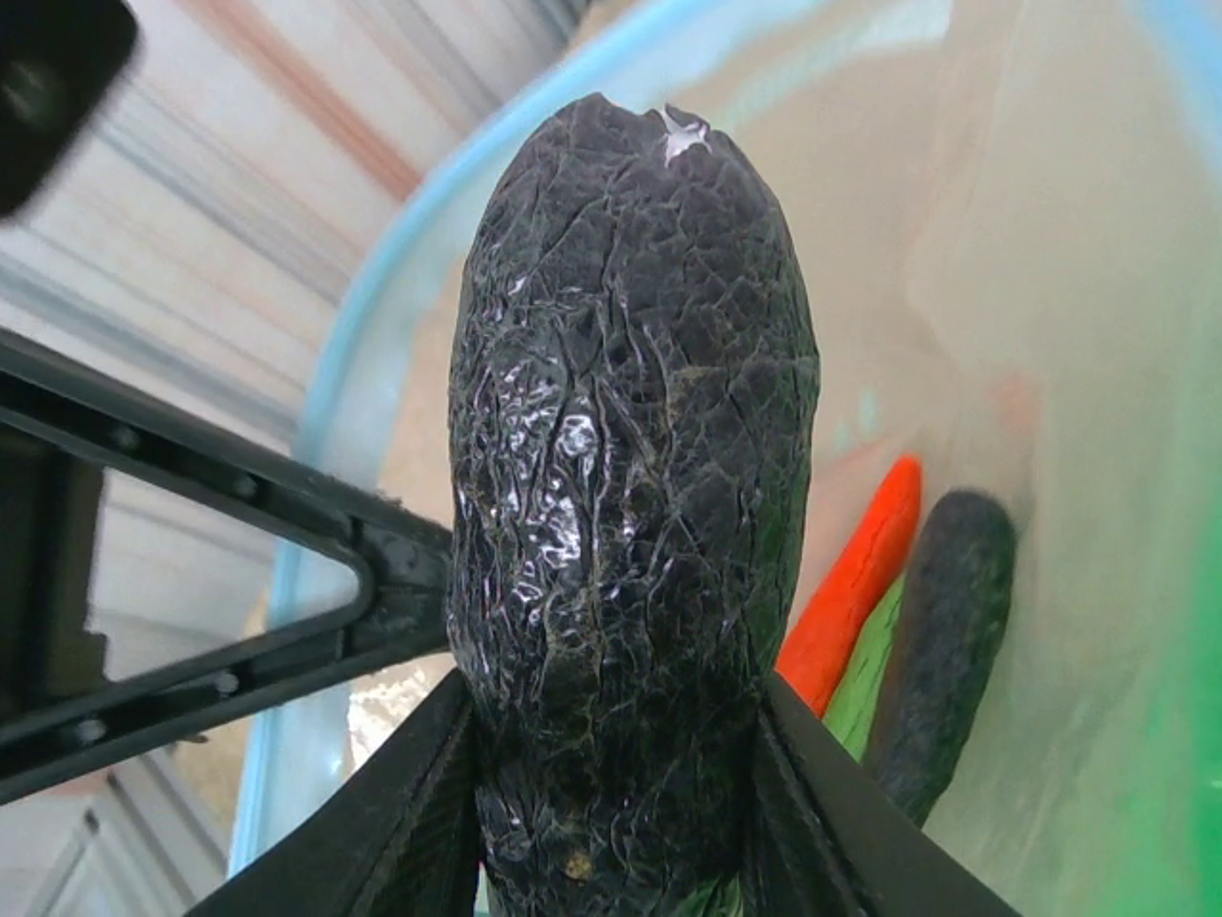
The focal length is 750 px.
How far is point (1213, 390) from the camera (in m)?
0.297
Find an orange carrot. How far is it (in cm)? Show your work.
Pixel: (816, 650)
Edge pixels: (832, 567), (882, 595)
Span in the image = sqrt((882 - 832)^2 + (595 - 567)^2) = 57 px
Actual span: about 2.4 cm
Depth = focal length * actual span / span in the image = 750 * 2.4 / 57 = 31.6 cm
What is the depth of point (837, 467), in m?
0.366
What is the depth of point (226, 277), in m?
0.547
